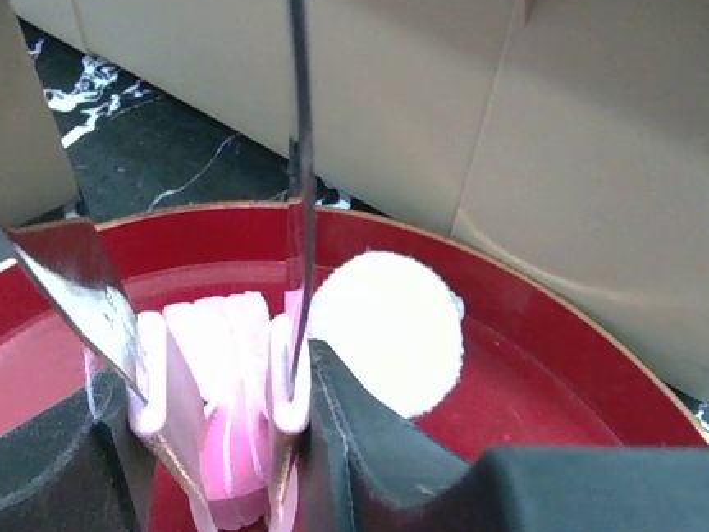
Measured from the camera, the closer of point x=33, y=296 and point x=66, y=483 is point x=66, y=483.
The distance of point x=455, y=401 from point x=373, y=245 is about 2.5 inches.
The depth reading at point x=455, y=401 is 9.8 inches.
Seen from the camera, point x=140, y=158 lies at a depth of 12.2 inches.
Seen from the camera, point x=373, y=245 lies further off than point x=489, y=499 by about 9.0 inches.
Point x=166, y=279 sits 10.5 inches from the camera.
